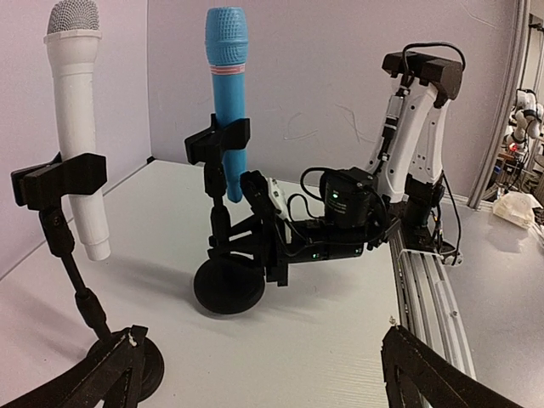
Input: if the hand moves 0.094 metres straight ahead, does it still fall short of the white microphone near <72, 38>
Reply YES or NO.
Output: YES
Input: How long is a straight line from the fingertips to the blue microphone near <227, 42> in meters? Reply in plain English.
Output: The straight-line distance between the gripper tips and the blue microphone near <227, 42> is 0.270 metres.
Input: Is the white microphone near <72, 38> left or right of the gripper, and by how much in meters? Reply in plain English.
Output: Seen from the wrist camera, the white microphone near <72, 38> is offset from the fingertips by 0.141 metres to the left.
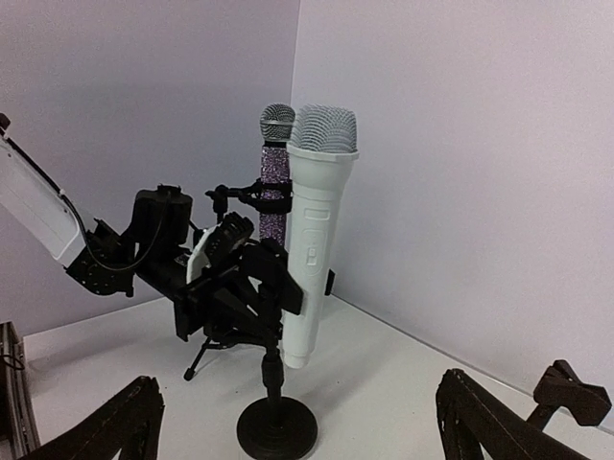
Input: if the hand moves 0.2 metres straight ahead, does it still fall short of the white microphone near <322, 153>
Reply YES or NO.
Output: NO
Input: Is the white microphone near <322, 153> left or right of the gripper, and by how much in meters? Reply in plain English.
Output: Seen from the wrist camera, the white microphone near <322, 153> is offset from the fingertips by 0.017 metres to the right.
